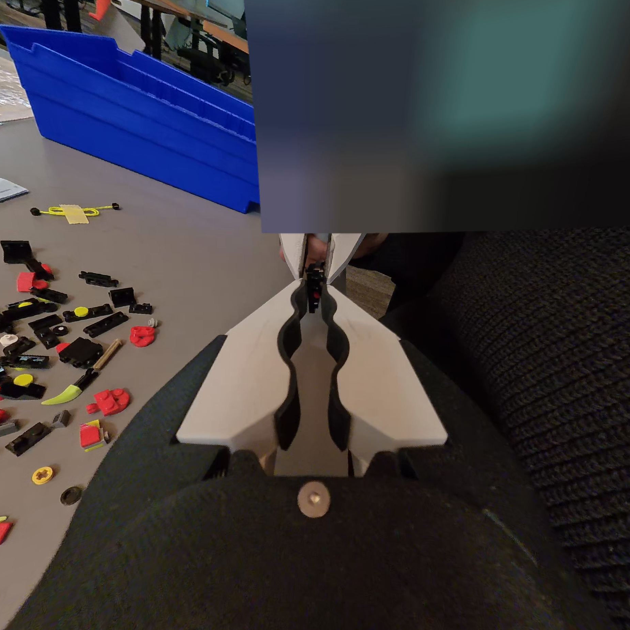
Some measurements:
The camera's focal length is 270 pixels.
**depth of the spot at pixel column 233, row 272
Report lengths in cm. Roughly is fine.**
around 32 cm

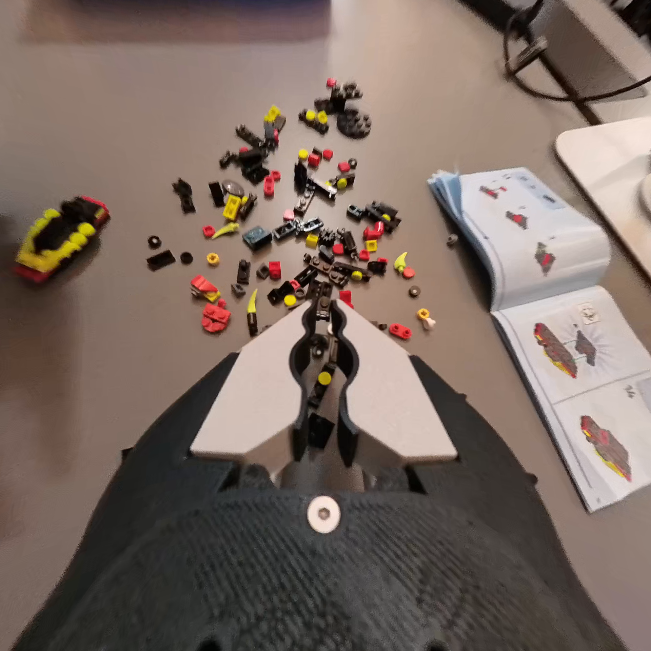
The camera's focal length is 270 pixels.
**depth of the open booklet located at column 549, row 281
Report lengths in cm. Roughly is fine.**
around 21 cm

